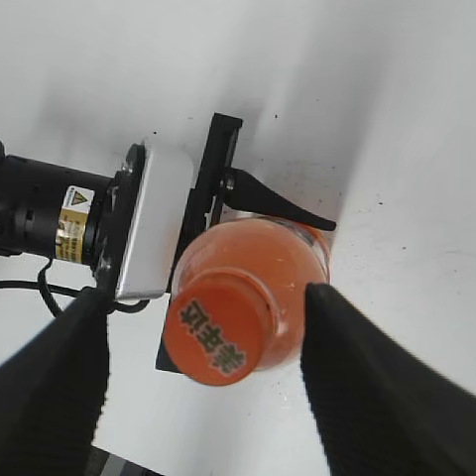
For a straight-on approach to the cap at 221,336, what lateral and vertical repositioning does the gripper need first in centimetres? Aligning the claw with the cap at 221,336 in the tool frame takes 0.4 centimetres to the right and 0.9 centimetres down.
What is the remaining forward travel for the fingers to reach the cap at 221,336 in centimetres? In the gripper's forward direction, the gap from the tips to the cap at 221,336 measures 0.6 centimetres.
